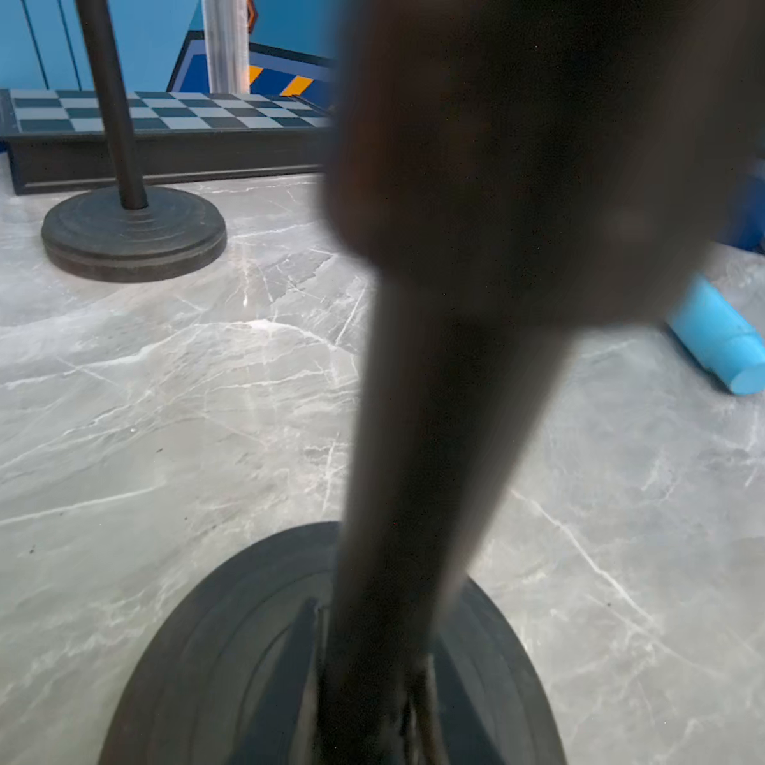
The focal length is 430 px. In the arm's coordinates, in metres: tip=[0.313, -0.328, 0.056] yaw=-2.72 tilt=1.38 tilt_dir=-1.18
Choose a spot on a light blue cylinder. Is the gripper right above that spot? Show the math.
Light blue cylinder: pixel (721, 339)
Going straight down, the gripper lands at: (344, 693)
Error right in the picture ≈ 0.215 m
Error up in the picture ≈ 0.167 m
Picture right, in the arm's axes = (cos(yaw), sin(yaw)) = (cos(-2.72), sin(-2.72)) = (-0.912, -0.409)
Picture up, in the arm's axes = (-sin(yaw), cos(yaw)) = (0.409, -0.912)
Move = error right × picture right + error up × picture up = 0.215 × (-0.912, -0.409) + 0.167 × (0.409, -0.912) = (-0.128, -0.240) m
Target = tip + move = (0.313, -0.328) + (-0.128, -0.240) = (0.185, -0.568) m
Length of the move = √((-0.128)² + (-0.240)²) = 0.272 m
Lined up (within 0.02 m)? 0.272 ≥ 0.02, so no
